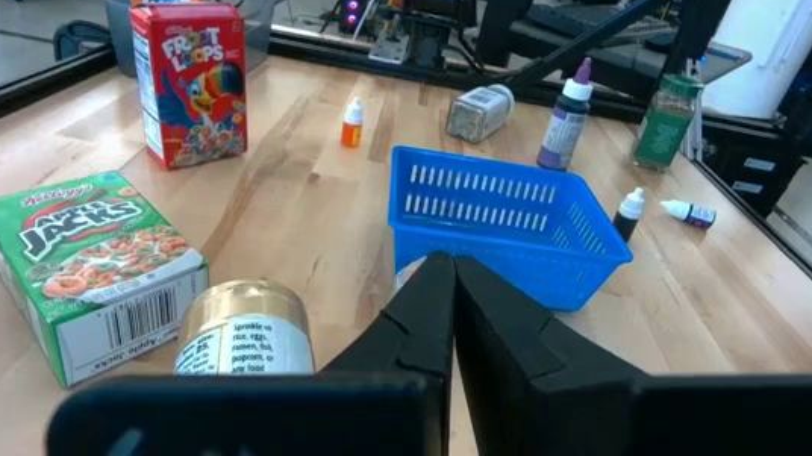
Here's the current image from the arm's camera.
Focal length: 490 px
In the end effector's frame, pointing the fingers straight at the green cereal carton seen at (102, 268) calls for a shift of 171 millimeters to the left and 72 millimeters down.
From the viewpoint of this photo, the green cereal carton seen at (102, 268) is 256 millimeters away.
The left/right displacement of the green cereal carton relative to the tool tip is 171 millimeters to the left.
